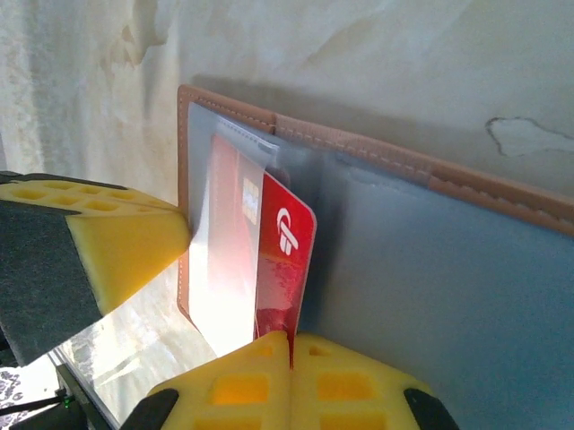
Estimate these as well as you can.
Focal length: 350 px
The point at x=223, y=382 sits 70 mm from the camera.
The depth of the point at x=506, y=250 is 64 mm.
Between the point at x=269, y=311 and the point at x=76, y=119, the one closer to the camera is the point at x=269, y=311.
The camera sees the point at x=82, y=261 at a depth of 109 mm.
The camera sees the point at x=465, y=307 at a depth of 71 mm.
